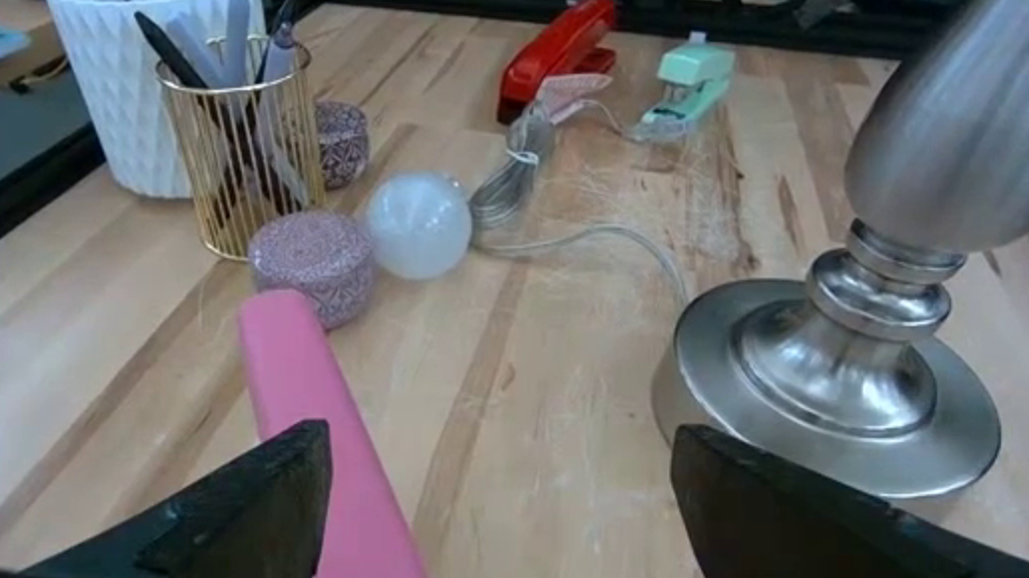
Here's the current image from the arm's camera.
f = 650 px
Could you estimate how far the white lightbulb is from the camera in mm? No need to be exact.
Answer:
approx. 339 mm
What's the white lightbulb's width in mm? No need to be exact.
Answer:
approx. 58 mm
